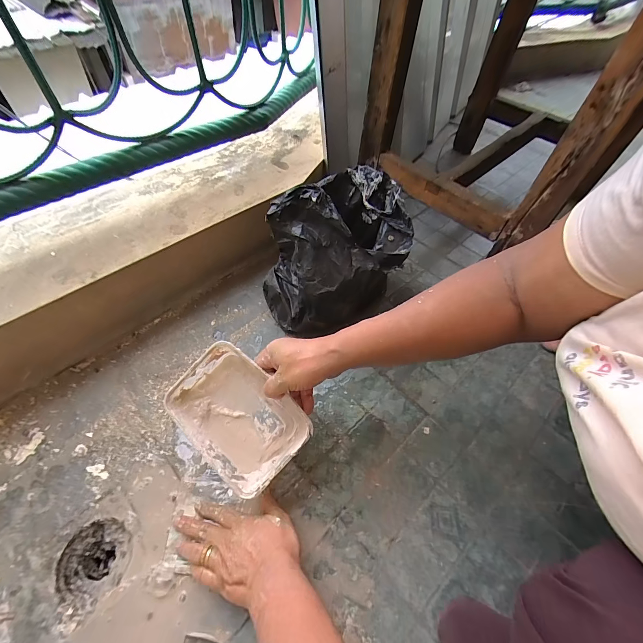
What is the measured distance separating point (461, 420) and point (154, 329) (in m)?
0.546

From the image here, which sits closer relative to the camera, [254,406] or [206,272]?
[254,406]

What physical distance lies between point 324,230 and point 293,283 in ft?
0.393

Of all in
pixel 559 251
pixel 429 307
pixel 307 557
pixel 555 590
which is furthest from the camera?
pixel 307 557

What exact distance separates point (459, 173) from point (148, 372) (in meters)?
0.697

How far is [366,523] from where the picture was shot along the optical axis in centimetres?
40.2

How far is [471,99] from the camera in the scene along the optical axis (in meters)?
0.940

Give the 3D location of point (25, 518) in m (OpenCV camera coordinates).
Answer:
(-0.375, 0.250, 0.395)

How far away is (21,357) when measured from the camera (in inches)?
17.52

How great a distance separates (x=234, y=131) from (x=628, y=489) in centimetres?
66.1

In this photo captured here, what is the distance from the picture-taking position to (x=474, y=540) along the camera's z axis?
1.304ft

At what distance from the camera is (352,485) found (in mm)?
429

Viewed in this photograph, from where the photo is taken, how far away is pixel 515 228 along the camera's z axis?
53.6 cm

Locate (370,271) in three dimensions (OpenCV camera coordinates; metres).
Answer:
(0.072, -0.073, 0.453)

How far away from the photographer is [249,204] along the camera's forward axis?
0.575 meters

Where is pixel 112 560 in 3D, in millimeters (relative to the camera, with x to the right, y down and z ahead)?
(-265, 303, 395)

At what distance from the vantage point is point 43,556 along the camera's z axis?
37.5 cm

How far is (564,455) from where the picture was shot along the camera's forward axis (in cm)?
46.6

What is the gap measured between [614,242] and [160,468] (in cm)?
53.7

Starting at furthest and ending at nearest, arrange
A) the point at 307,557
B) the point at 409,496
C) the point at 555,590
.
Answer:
the point at 409,496
the point at 307,557
the point at 555,590

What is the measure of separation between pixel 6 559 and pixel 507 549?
0.611m

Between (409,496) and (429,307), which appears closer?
(429,307)
